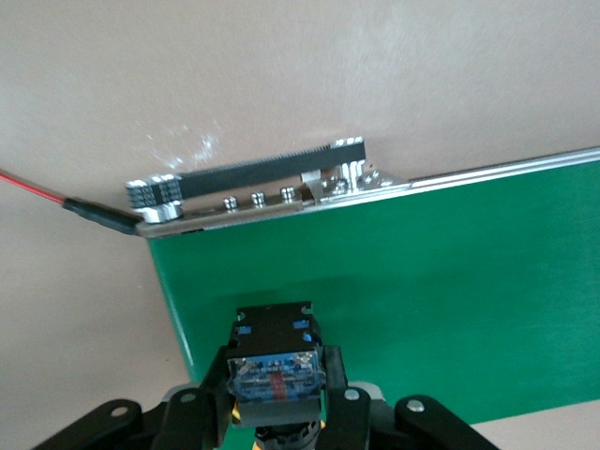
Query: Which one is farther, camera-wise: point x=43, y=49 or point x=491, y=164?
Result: Point x=491, y=164
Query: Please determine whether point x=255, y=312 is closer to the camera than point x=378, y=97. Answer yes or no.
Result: Yes
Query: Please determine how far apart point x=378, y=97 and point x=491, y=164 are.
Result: About 9.3 centimeters
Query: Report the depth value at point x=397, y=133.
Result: About 23.7 centimeters
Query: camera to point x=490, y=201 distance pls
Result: About 18.2 centimeters
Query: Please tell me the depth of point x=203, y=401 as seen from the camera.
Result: About 11.4 centimeters
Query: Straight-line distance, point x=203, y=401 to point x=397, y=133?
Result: About 19.3 centimeters
